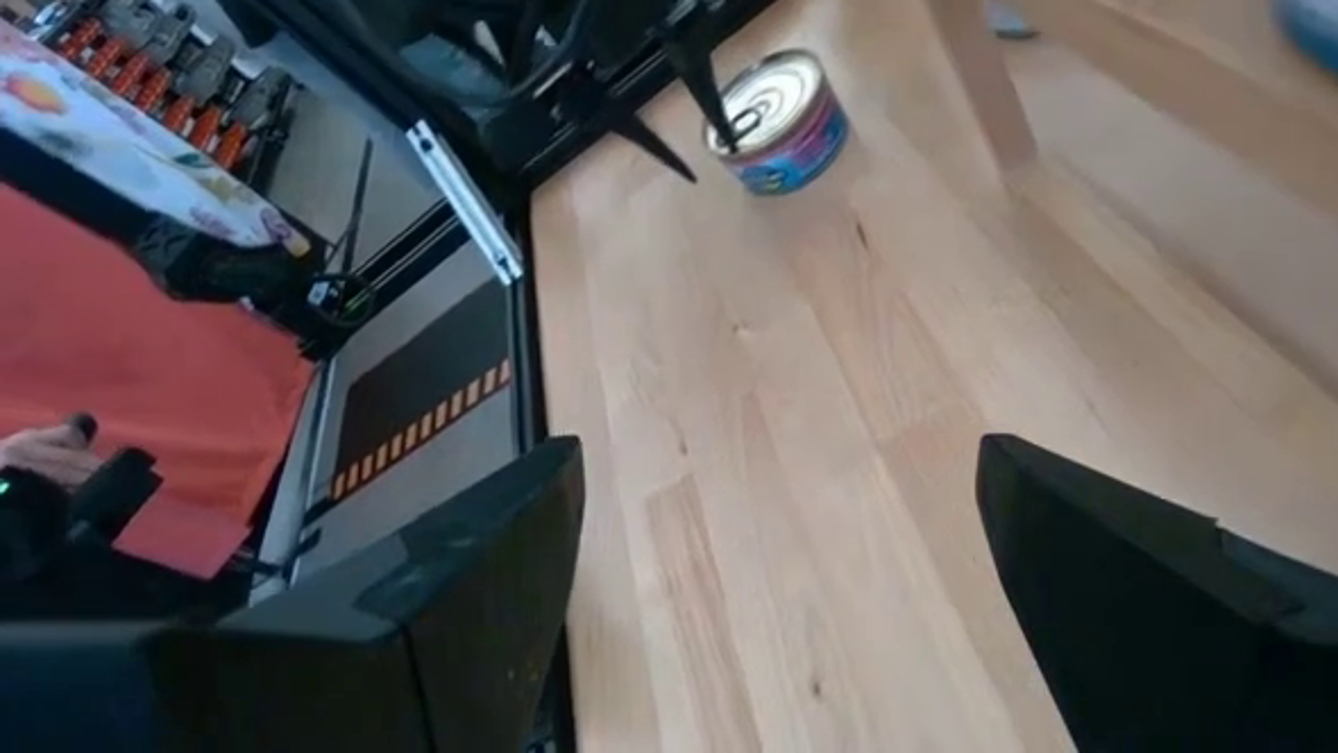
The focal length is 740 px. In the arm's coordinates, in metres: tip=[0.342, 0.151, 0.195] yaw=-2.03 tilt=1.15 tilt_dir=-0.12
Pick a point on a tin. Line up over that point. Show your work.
Tin: at (783, 107)
Spot straight below the gripper: (1120, 721)
Error right in the image: about -0.073 m
Error up in the image: about 0.340 m
Image right, in the arm's axes = (cos(yaw), sin(yaw)) = (cos(-2.03), sin(-2.03)) = (-0.443, -0.896)
Image up, in the arm's axes = (-sin(yaw), cos(yaw)) = (0.896, -0.443)
Move = error right * image right + error up * image up = -0.073 * (-0.443, -0.896) + 0.340 * (0.896, -0.443) = (0.337, -0.085) m
Target = tip + move = (0.342, 0.151) + (0.337, -0.085) = (0.679, 0.066) m
Length of the move = sqrt(0.337^2 + (-0.085)^2) = 0.348 m
Lined up already (within 0.02 m)? 0.348 >= 0.02, so no
